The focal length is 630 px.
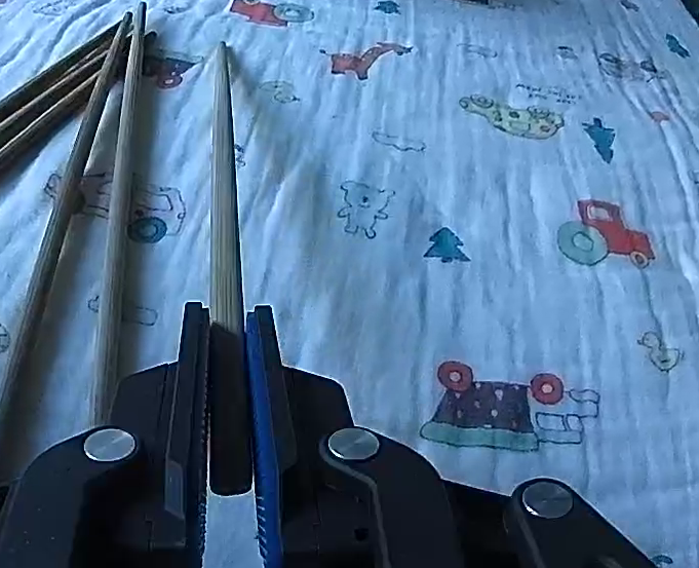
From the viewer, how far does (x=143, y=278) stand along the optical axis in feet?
0.636

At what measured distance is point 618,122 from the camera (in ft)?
0.953

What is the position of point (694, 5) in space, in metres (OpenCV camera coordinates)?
(0.447, -0.309, 0.647)

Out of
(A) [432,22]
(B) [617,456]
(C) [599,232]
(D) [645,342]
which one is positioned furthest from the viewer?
(A) [432,22]

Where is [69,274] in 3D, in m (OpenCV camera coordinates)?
(-0.089, -0.001, 0.189)

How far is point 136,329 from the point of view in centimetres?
18.3

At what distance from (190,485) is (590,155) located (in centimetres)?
24.5

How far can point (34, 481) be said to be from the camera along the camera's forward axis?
0.069m

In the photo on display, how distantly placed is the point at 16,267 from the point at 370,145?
0.143 meters

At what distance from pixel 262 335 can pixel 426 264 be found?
0.370ft

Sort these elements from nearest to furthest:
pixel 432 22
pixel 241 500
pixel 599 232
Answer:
pixel 241 500 < pixel 599 232 < pixel 432 22

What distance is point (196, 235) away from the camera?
20.9 cm

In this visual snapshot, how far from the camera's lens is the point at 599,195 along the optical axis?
253 mm

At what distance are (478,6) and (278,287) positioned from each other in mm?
251

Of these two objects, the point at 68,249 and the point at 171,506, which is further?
the point at 68,249

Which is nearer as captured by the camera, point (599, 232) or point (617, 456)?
point (617, 456)

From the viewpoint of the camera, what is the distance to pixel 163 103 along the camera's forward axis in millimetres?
251

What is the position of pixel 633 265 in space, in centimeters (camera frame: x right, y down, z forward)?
(11.2, -0.3, 23.0)

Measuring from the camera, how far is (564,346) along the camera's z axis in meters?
0.202

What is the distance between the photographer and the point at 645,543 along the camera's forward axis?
0.161 m

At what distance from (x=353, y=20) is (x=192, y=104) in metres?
0.119

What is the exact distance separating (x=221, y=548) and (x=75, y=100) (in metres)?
0.190

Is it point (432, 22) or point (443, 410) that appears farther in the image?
point (432, 22)
